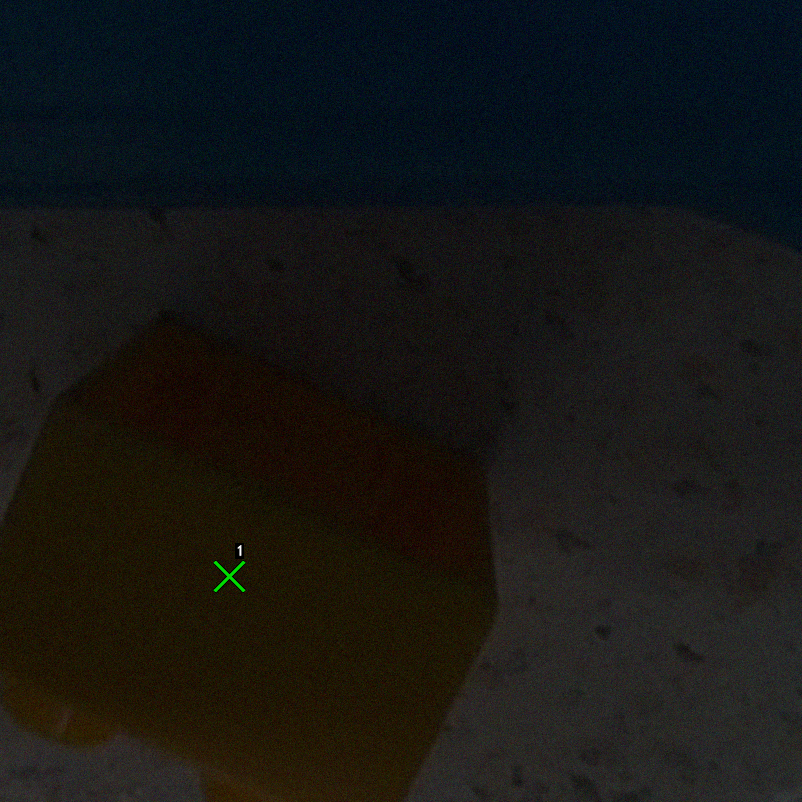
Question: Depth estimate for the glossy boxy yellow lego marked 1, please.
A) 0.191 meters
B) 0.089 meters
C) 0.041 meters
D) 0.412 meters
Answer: B

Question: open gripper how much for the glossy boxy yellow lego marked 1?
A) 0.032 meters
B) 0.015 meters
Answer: A

